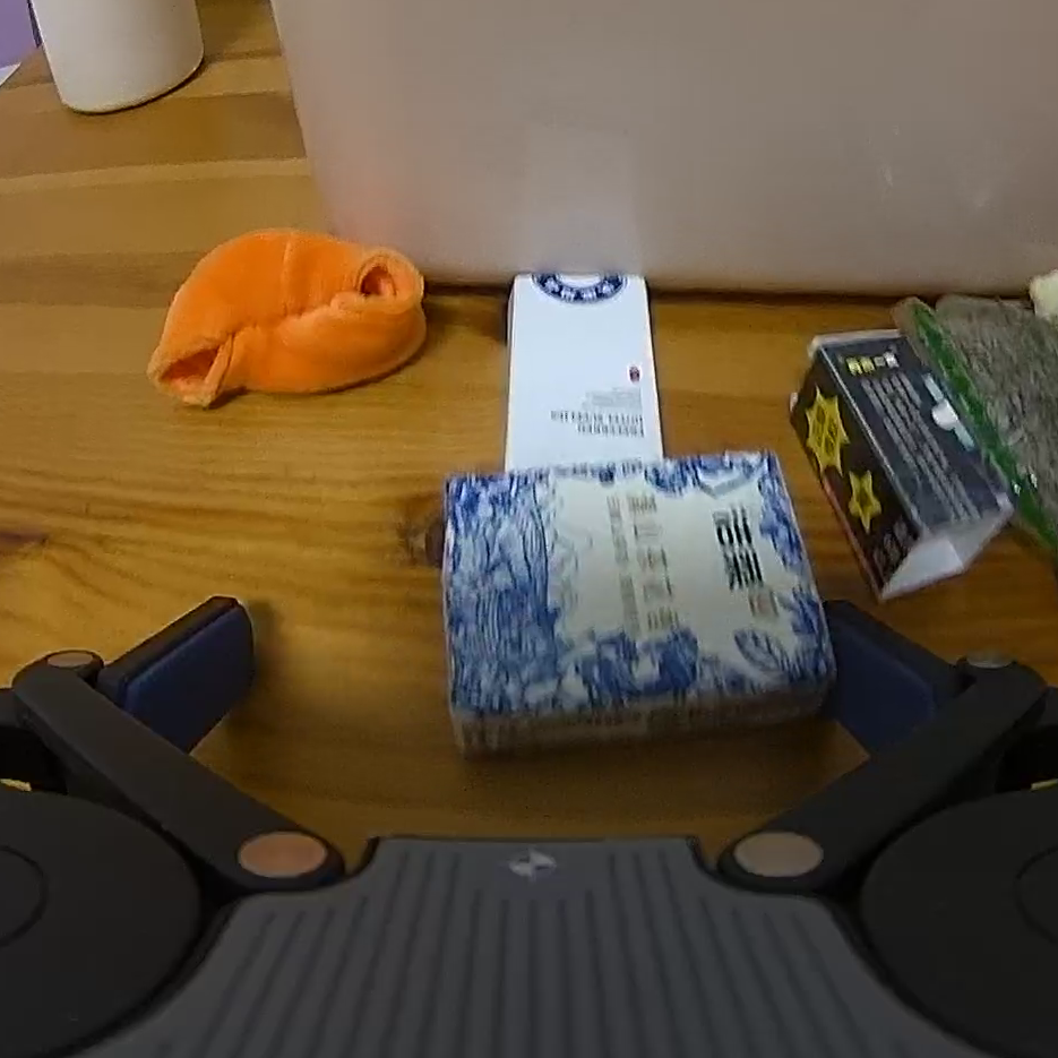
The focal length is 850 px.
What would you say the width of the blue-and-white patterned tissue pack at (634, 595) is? To fit around the blue-and-white patterned tissue pack at (634, 595), the fingers should spread 62 mm.
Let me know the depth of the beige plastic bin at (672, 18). The depth at the beige plastic bin at (672, 18) is 144 mm.
